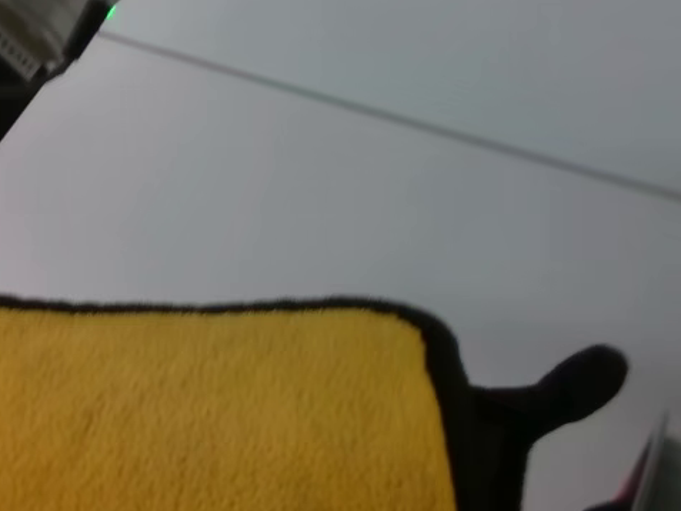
The point at (421, 43) is at a depth of 0.623 m.
Along the camera's viewing axis, the point at (384, 297) is 0.539 m out.
The point at (470, 171) lies at roughly 0.571 m from the camera.
The depth at the point at (163, 73) is 0.641 m.
From where the picture was taken, the point at (658, 44) is about 0.598 m away.
From the point at (470, 171) to the point at (183, 162) it is 0.197 m.
From where the picture was taken, the point at (319, 162) is about 0.590 m away.
